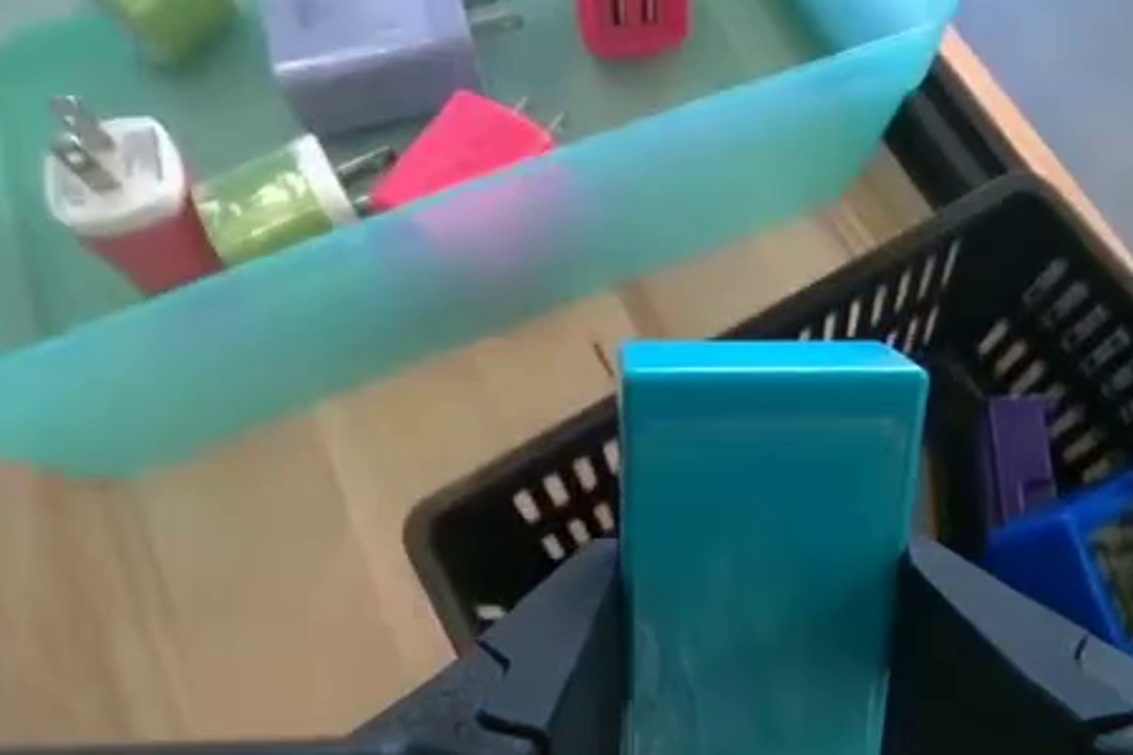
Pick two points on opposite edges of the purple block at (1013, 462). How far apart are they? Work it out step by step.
Physical size ≈ 1.4 cm
Edges: (980, 466), (1050, 459)
Apparent size = √((1050 - 980)² + (466 - 459)²) = 70 px
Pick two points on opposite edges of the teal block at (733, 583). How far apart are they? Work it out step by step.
Physical size ≈ 3.1 cm
Edges: (625, 583), (895, 583)
Apparent size = 895 - 625 = 270 px
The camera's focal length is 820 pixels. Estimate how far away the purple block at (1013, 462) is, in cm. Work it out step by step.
Distance from the camera = focal length × physical size / apparent size = 820 × 1.4 / 70 = 16.4 cm
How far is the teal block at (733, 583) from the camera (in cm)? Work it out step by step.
Distance from the camera = focal length × physical size / apparent size = 820 × 3.1 / 270 = 9.4 cm
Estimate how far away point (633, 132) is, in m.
0.171
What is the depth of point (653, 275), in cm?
23.4
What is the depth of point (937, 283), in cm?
18.5
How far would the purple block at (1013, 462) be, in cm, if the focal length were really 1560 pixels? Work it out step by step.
Distance from the camera = focal length × physical size / apparent size = 1560 × 1.4 / 70 = 31.2 cm
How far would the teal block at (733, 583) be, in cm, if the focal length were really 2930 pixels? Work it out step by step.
Distance from the camera = focal length × physical size / apparent size = 2930 × 3.1 / 270 = 33.6 cm
